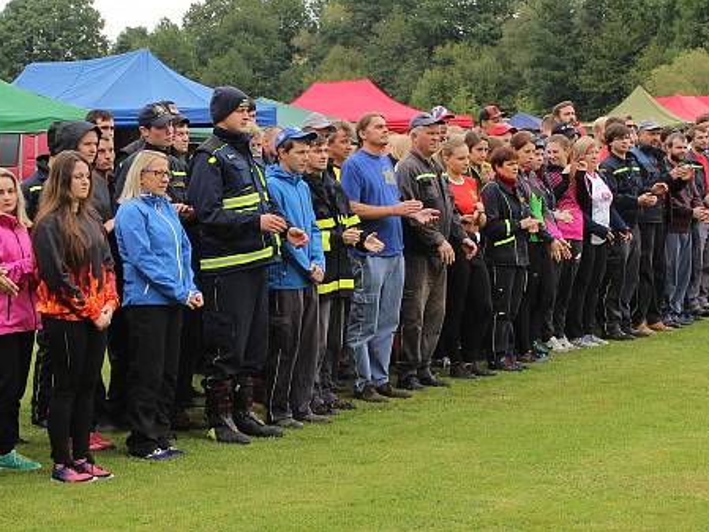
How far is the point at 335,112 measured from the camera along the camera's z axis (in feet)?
115

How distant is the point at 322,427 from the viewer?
900 cm

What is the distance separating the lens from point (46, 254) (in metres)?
7.23

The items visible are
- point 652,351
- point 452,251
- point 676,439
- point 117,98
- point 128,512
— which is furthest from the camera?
point 117,98

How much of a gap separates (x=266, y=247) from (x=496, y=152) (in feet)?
11.5

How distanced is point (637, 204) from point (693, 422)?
4.45 m

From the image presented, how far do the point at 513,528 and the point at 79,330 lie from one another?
2472mm

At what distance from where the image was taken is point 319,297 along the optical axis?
915cm

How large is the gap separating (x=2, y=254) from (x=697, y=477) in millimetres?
3740

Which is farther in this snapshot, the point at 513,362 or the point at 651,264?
the point at 651,264

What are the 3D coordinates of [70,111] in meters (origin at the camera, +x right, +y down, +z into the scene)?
(-4.57, -2.49, 22.82)

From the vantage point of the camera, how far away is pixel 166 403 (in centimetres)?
812

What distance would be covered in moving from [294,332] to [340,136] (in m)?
1.80

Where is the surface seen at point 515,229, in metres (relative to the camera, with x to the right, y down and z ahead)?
(1.26, -0.28, 11.23)

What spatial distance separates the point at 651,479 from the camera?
7.23 metres

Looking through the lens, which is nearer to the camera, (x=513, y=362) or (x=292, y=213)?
(x=292, y=213)

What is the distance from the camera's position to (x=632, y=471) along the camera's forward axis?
7439 millimetres

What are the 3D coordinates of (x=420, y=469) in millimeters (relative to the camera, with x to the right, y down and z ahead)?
(350, 1077, 7572)

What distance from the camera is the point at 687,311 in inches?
578

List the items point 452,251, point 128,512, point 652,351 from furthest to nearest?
1. point 652,351
2. point 452,251
3. point 128,512

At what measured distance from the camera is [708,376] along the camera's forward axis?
10.9 metres

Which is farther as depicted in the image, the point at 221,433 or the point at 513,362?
the point at 513,362

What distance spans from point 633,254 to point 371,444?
572 cm
